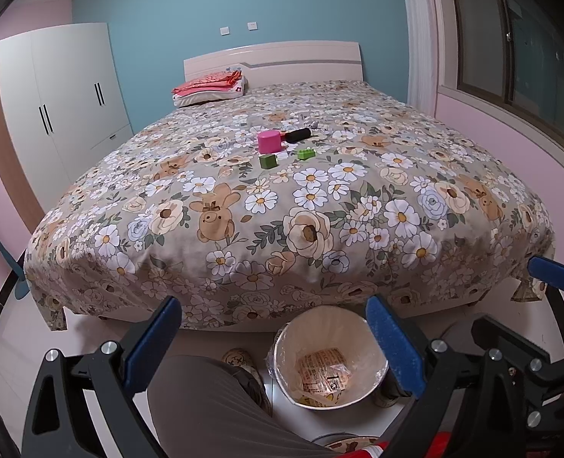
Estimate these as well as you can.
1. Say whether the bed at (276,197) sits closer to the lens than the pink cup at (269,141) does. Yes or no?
Yes.
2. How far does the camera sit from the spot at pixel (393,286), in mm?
435 mm.
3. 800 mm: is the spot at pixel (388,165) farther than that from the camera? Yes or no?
No.
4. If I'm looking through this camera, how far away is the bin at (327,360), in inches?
25.6 in.
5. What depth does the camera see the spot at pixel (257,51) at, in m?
1.774 m.
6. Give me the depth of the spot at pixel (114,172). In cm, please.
71.4 cm.
